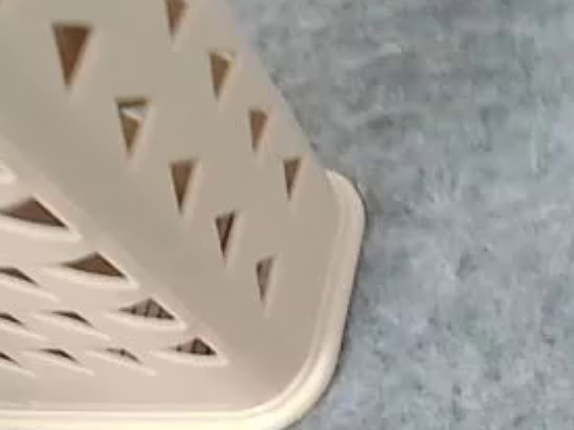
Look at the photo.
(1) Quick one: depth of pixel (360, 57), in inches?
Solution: It's roughly 10.6in from the lens.
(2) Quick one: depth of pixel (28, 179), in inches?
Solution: It's roughly 5.8in from the lens.
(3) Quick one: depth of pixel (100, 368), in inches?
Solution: It's roughly 8.0in from the lens.
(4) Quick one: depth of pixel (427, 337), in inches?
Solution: It's roughly 8.1in from the lens.
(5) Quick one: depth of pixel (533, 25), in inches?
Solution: It's roughly 9.7in from the lens.
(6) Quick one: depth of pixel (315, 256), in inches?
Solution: It's roughly 8.4in from the lens.
